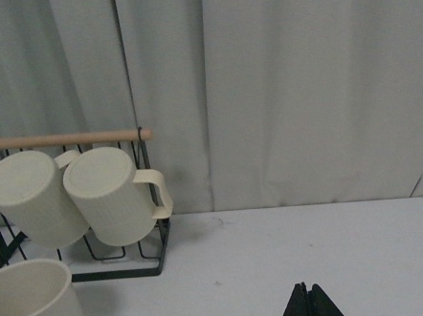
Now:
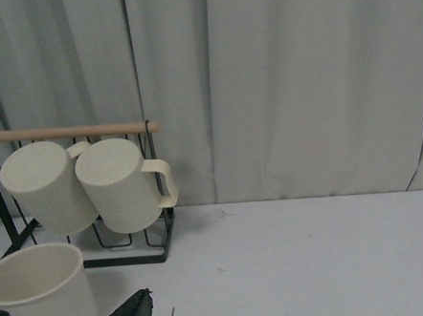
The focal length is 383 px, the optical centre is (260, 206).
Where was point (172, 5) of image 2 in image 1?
[166, 5]
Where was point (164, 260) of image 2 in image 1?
[158, 273]
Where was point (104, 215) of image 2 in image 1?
[95, 227]
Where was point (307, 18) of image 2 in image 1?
[308, 19]
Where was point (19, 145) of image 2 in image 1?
[6, 154]
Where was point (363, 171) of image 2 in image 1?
[366, 177]
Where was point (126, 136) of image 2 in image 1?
[119, 144]
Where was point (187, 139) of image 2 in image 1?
[182, 146]
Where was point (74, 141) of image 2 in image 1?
[63, 150]
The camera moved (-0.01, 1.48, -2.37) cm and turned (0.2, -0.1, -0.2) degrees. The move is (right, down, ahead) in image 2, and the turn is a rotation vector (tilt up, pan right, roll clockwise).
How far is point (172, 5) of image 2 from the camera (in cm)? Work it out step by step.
Same point in image 1: (166, 5)
Lens distortion: small
With the camera's turn undone = (166, 5) rotated by (-0.2, 0.1, 0.2) degrees = (168, 6)
Parallax in x = 168 - 172 = -4 px, too small to triangulate
Estimated depth ~ 46.4 cm
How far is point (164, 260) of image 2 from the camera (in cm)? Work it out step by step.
Same point in image 1: (158, 273)
Lens distortion: small
With the camera's turn undone = (158, 273) rotated by (-0.2, 0.1, 0.2) degrees = (158, 274)
Parallax in y = 274 - 260 = 14 px
Pixels from centre = 274 - 206 = 68 px
Depth = (focal length * move down - pixels from centre * move ahead) / parallax = (383 * 1.48 - 68 * (-2.37)) / 14 = (566.84 - (-161.16)) / 14 = 728 / 14 = 52.0 cm
